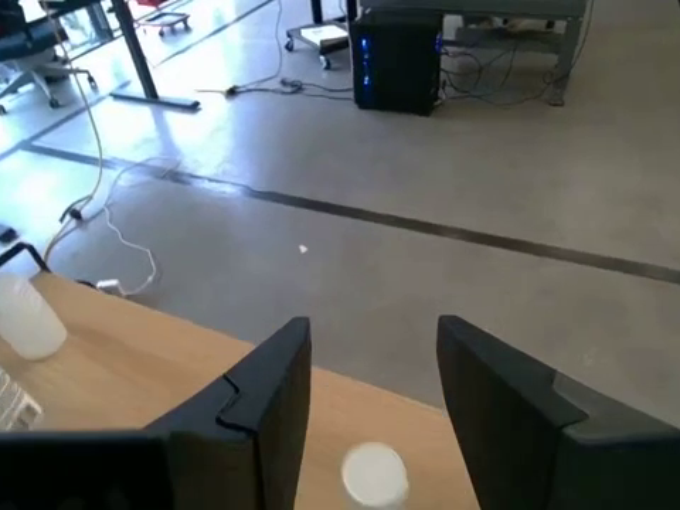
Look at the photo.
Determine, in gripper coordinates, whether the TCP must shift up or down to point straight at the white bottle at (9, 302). down
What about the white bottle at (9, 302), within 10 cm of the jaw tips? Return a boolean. false
